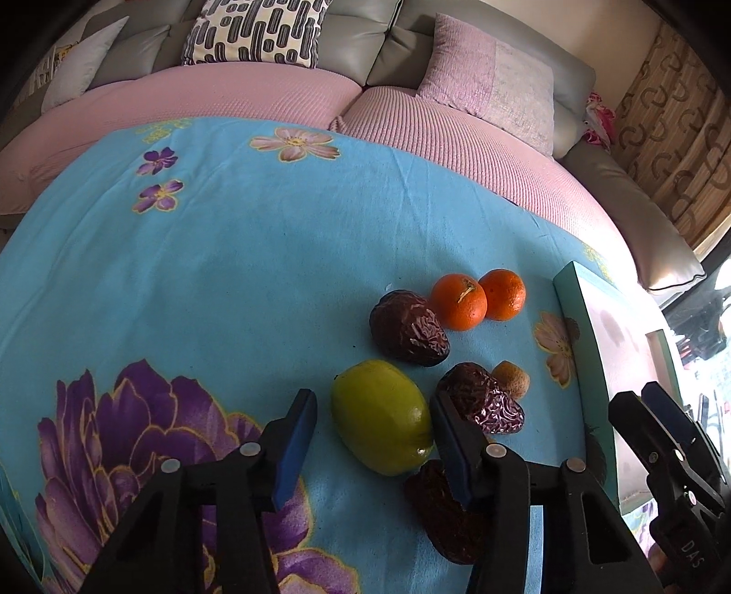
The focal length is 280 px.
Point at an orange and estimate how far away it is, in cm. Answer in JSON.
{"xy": [458, 299], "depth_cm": 15.3}
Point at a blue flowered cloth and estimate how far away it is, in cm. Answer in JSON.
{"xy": [204, 269], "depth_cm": 13.7}
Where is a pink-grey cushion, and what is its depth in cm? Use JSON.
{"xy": [389, 116], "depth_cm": 35.5}
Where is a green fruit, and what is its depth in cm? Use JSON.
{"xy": [382, 417], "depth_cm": 9.9}
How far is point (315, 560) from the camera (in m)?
0.09
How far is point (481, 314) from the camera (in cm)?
15.9
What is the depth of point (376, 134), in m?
0.33
